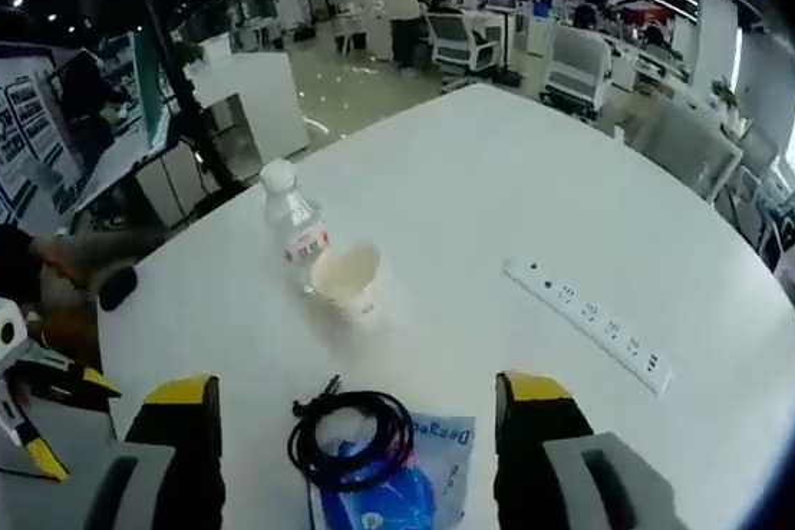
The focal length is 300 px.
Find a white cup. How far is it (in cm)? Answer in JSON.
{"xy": [342, 273], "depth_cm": 29.8}
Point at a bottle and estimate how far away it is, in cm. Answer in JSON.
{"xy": [290, 213], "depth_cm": 29.4}
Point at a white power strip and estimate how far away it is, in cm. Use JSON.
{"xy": [610, 333], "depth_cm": 27.0}
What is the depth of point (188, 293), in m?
0.417
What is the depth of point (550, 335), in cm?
29.4
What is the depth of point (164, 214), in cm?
170.6
